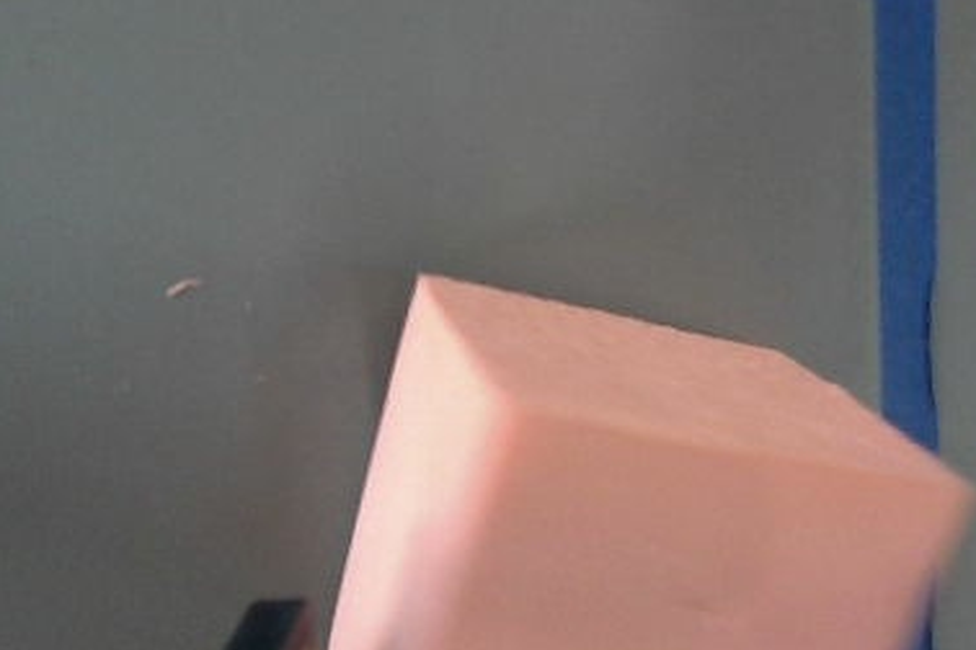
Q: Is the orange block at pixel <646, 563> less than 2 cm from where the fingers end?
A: No.
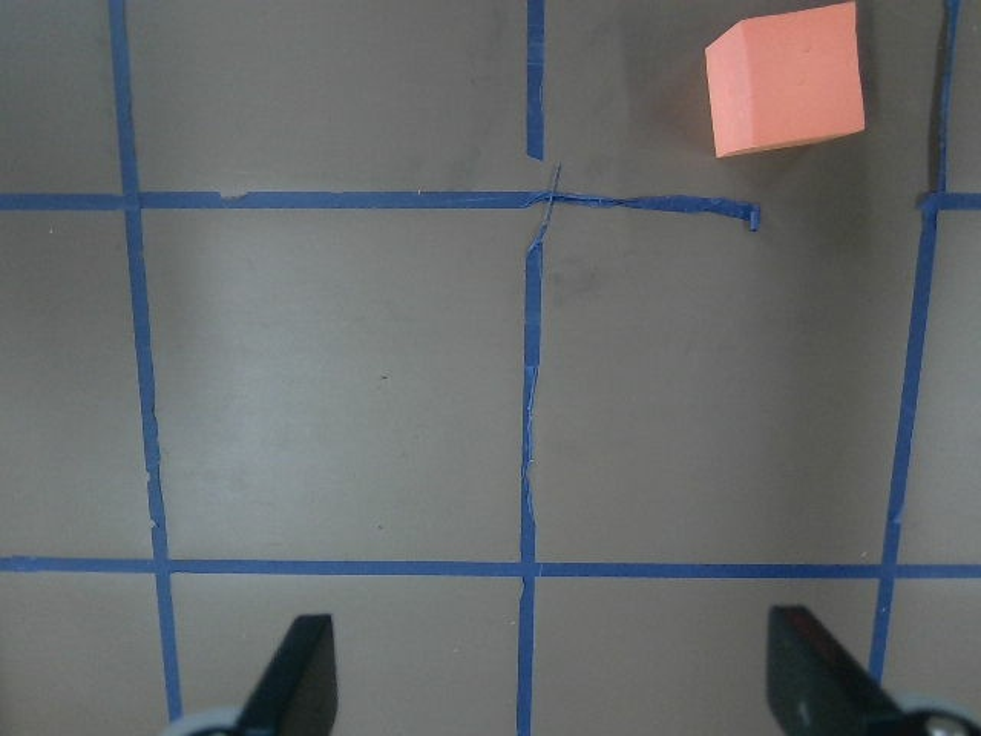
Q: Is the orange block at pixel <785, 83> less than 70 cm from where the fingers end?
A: Yes.
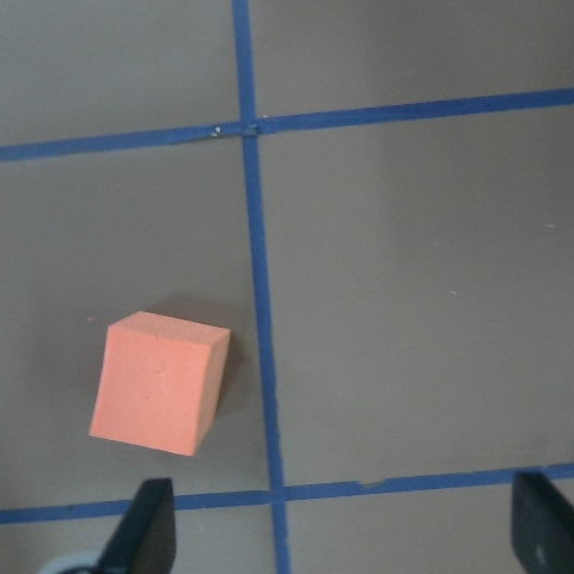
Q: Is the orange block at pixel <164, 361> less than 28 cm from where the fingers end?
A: Yes.
